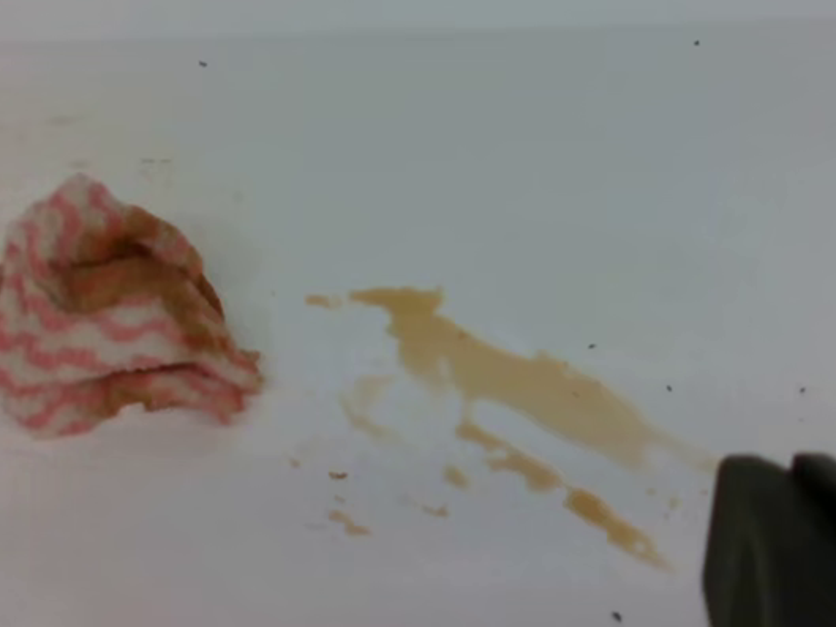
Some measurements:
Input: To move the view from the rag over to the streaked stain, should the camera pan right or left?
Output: right
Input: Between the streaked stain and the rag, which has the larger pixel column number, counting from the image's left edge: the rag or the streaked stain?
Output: the streaked stain
